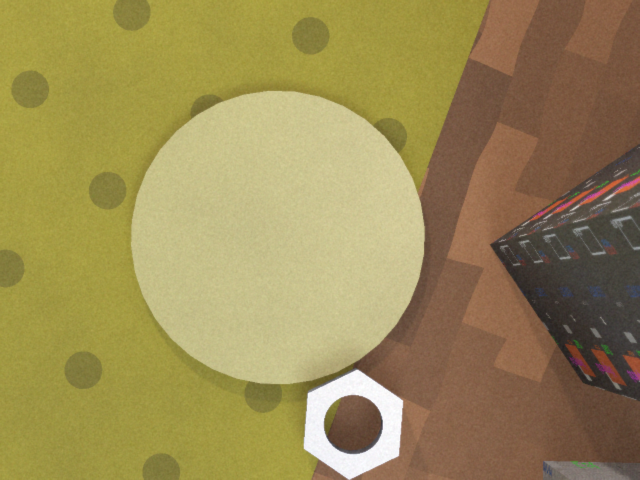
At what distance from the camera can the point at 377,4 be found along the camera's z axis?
2.122 feet

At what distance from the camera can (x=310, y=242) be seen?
0.639 metres

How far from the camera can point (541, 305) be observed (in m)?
0.613

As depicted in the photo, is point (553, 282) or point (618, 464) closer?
point (553, 282)

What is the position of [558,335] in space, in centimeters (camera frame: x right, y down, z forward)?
(8.0, 3.2, 62.1)

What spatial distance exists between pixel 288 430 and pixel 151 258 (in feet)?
0.250

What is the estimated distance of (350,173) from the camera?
64.0 centimetres

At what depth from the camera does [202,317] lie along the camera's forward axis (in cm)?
63.8

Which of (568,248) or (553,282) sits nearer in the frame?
(568,248)

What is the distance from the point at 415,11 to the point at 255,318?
0.121 meters

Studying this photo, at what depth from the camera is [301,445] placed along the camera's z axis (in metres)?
0.642

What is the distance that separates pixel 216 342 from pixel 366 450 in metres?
0.064

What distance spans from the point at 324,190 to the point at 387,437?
8.8cm

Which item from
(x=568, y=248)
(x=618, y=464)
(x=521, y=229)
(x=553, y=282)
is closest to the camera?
(x=568, y=248)

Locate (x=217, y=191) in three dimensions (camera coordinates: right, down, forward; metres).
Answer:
(-0.035, -0.017, 0.640)

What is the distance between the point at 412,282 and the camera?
0.639 m

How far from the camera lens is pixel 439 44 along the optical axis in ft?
2.121
